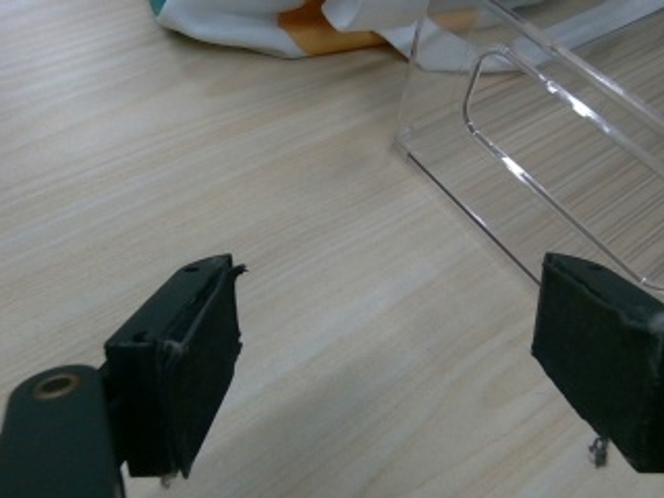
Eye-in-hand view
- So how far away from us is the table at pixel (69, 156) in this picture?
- 187 mm
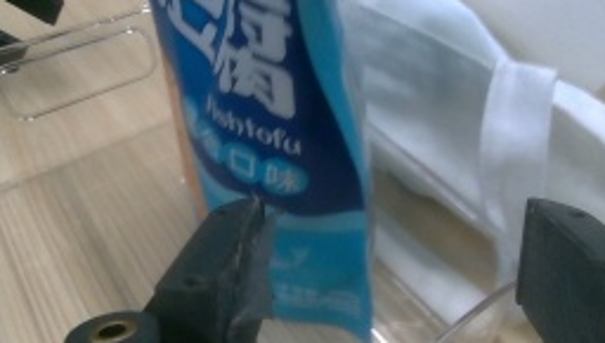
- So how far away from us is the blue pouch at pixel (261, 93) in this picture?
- 139 mm
